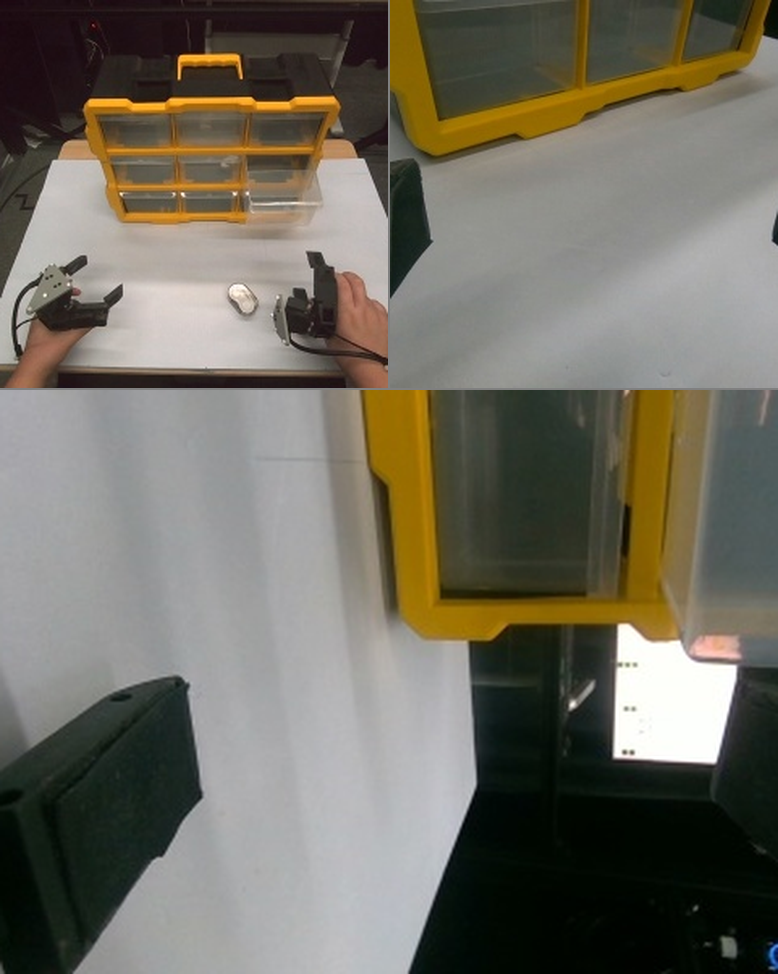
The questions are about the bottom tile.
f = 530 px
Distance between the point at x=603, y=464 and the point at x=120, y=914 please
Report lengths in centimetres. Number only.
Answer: 21.3
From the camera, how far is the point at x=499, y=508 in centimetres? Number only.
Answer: 22.6
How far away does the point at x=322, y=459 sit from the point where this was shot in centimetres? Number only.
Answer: 18.8
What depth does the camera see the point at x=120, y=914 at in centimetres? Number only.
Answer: 10.2
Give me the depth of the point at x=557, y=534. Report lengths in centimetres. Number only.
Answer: 22.1
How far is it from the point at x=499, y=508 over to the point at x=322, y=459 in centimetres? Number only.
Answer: 8.1
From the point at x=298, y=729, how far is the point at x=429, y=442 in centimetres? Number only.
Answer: 13.3
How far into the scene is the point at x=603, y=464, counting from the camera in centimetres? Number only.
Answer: 20.3
